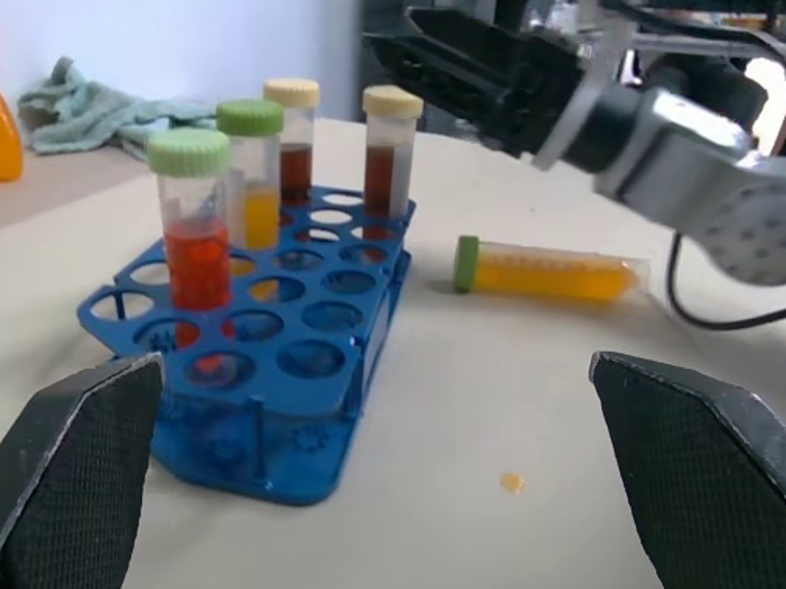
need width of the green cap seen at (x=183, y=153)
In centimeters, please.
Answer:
3.1 cm
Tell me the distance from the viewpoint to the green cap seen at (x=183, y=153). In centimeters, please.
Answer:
23.8 cm
